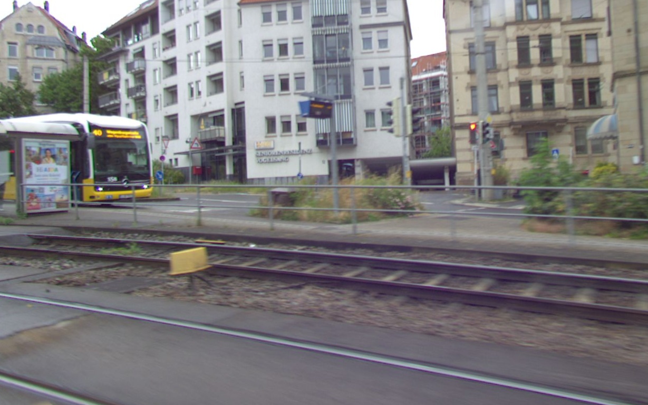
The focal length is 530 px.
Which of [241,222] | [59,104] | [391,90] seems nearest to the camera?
[241,222]

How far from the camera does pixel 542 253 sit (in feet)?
26.5

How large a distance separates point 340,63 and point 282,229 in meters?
29.9

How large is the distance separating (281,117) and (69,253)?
103ft

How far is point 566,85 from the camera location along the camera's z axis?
3687 cm

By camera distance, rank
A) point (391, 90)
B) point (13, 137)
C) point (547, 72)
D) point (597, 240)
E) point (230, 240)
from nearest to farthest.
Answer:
point (597, 240), point (230, 240), point (13, 137), point (547, 72), point (391, 90)

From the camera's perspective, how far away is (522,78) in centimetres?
3671

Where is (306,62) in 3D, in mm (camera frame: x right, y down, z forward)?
(-1344, -10740, 41091)

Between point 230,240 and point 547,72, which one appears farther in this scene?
point 547,72

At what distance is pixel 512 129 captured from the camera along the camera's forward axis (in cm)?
3732

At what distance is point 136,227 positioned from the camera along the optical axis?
1248 cm

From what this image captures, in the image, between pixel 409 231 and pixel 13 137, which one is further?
pixel 13 137

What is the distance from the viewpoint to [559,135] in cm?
3712

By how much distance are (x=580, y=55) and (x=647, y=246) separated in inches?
1510

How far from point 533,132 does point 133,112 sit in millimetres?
43833

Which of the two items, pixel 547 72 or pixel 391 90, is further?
pixel 391 90

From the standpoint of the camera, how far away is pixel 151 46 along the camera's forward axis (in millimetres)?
57557

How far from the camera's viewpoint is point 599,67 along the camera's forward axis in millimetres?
36268

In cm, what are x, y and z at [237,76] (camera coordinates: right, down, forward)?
(-769, -1095, 4726)

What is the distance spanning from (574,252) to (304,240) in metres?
4.76

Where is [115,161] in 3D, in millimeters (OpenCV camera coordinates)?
(-7772, -1522, 20489)

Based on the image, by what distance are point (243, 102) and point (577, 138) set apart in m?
27.8

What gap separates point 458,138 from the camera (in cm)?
3878
